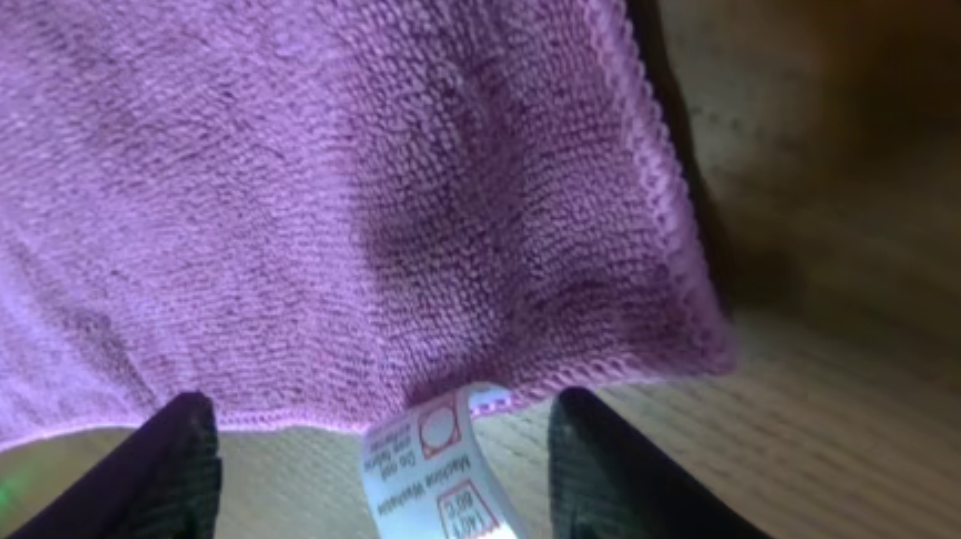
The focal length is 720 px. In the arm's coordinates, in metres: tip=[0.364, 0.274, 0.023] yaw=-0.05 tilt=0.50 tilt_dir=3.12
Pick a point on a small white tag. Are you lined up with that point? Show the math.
Small white tag: pixel (442, 513)
Spot straight below the gripper: (397, 413)
Offset right in the picture ≈ 0.011 m
Offset up in the picture ≈ -0.005 m
Picture right, in the arm's axes = (cos(yaw), sin(yaw)) = (cos(-0.05), sin(-0.05)) = (0.999, -0.050)
Picture up, in the arm's axes = (-sin(yaw), cos(yaw)) = (0.050, 0.999)
Move = offset right × picture right + offset up × picture up = 0.011 × (0.999, -0.050) + (-0.005) × (0.050, 0.999) = (0.011, -0.006) m
New position = tip + move = (0.364, 0.274) + (0.011, -0.006) = (0.375, 0.268) m
Distance to move = √(0.011² + (-0.006)²) = 0.013 m
Lined up (within 0.02 m)? 0.013 < 0.02, so yes
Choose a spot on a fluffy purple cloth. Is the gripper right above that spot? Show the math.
Fluffy purple cloth: pixel (156, 74)
Spot straight below the gripper: (397, 413)
Offset right in the picture ≈ -0.061 m
Offset up in the picture ≈ 0.034 m
Picture right, in the arm's axes = (cos(yaw), sin(yaw)) = (cos(-0.05), sin(-0.05)) = (0.999, -0.050)
Picture up, in the arm's axes = (-sin(yaw), cos(yaw)) = (0.050, 0.999)
Move = offset right × picture right + offset up × picture up = -0.061 × (0.999, -0.050) + 0.034 × (0.050, 0.999) = (-0.059, 0.037) m
New position = tip + move = (0.364, 0.274) + (-0.059, 0.037) = (0.305, 0.311) m
Distance to move = √((-0.059)² + 0.037²) = 0.070 m
Lined up (within 0.02 m)? 0.070 ≥ 0.02, so no
